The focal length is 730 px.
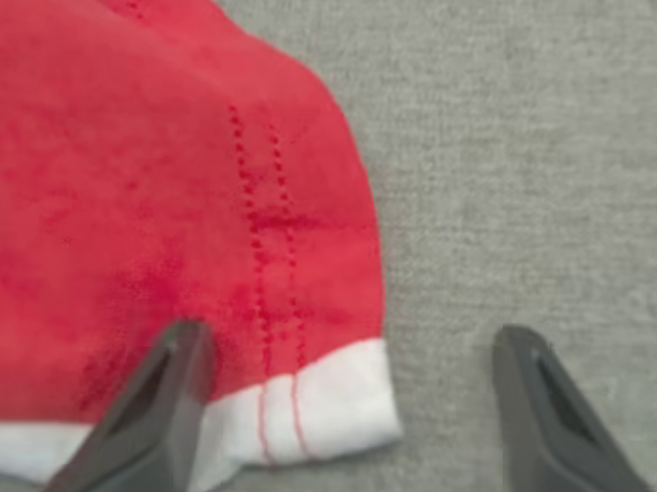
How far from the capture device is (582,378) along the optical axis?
0.303 ft

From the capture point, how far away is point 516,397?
3.41 inches

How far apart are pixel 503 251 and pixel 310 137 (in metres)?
0.033

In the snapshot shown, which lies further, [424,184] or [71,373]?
[424,184]

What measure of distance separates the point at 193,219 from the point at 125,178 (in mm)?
11

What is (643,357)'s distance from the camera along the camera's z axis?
9.3 centimetres

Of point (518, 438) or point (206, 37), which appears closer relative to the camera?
point (518, 438)

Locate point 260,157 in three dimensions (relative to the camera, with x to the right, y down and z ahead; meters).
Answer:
(-0.010, -0.013, 0.105)

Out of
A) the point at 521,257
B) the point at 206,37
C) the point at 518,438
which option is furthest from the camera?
the point at 206,37

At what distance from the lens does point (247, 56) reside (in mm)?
122

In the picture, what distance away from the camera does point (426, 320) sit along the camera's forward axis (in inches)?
3.94

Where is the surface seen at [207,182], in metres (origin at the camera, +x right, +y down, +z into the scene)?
(-0.017, -0.009, 0.104)

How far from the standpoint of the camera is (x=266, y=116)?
108mm

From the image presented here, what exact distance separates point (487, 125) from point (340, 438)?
0.192 ft

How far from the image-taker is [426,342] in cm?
9.8

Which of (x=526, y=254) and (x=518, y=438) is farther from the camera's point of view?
(x=526, y=254)

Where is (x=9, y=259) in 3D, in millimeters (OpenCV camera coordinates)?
(-42, 2, 97)

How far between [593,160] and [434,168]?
25mm

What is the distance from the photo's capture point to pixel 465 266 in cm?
10.4

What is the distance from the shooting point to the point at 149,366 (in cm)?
9.0

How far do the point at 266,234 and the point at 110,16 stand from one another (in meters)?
0.041

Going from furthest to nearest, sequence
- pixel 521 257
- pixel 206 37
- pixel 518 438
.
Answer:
pixel 206 37 → pixel 521 257 → pixel 518 438
